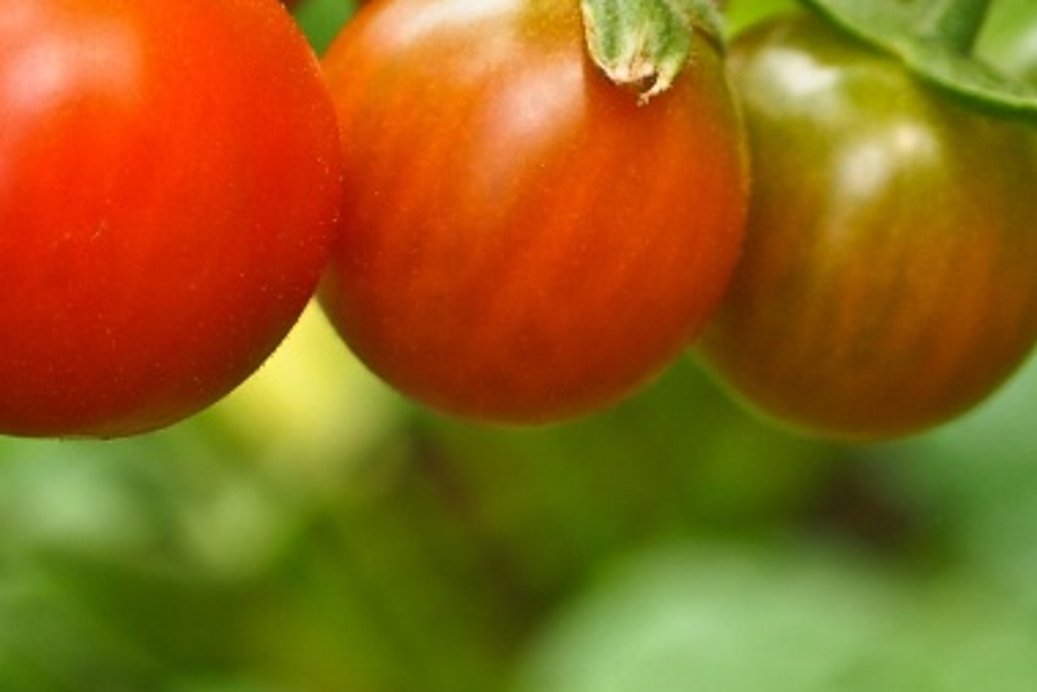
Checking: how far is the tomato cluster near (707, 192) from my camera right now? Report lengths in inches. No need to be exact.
Approximately 8 inches.
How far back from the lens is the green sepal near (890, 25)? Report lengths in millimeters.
Approximately 204 millimeters.
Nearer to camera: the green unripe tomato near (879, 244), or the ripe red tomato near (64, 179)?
The ripe red tomato.
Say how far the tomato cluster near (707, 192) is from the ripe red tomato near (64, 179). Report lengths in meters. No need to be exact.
Approximately 0.04 meters.
